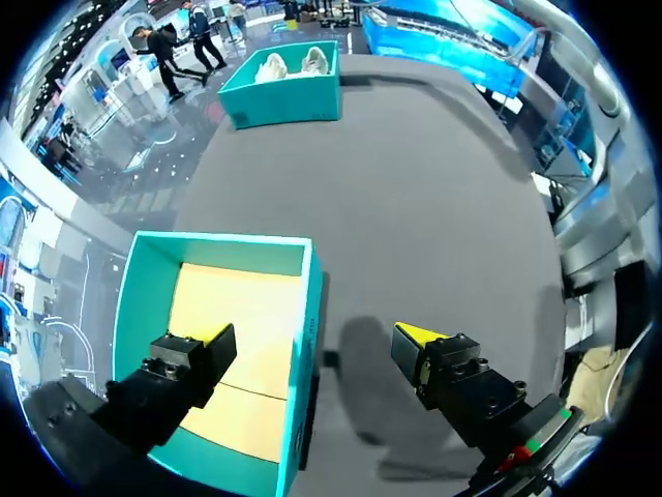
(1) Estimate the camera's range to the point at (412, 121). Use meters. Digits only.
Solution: 0.492
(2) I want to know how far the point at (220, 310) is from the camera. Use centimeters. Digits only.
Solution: 34.0
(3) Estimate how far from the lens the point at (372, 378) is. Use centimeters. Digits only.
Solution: 29.1
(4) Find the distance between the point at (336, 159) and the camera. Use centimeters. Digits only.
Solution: 45.1
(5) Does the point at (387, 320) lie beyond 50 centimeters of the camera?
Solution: nope
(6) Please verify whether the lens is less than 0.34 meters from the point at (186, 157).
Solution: nope
